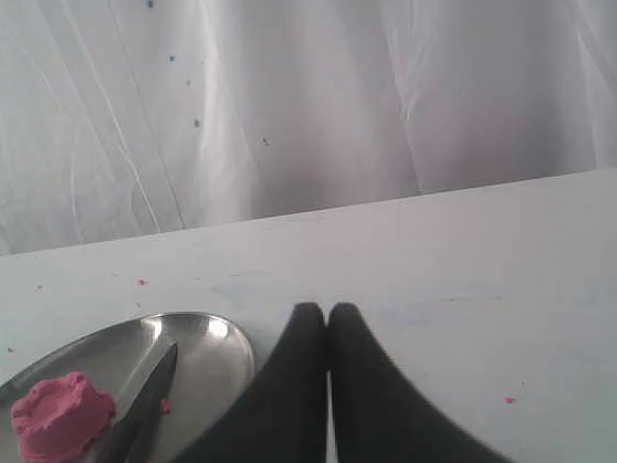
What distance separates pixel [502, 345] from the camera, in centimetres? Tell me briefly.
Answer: In camera coordinates, pixel [502, 345] has a depth of 42.1 cm.
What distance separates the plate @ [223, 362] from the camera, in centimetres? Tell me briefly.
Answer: In camera coordinates, the plate @ [223, 362] has a depth of 47.0 cm.
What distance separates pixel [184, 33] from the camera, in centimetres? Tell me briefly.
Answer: In camera coordinates, pixel [184, 33] has a depth of 73.1 cm.
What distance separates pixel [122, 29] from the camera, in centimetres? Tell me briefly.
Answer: In camera coordinates, pixel [122, 29] has a depth of 74.8 cm.
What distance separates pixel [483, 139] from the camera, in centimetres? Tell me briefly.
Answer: In camera coordinates, pixel [483, 139] has a depth of 70.2 cm.
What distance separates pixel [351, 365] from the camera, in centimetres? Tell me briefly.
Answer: In camera coordinates, pixel [351, 365] has a depth of 8.6 cm.
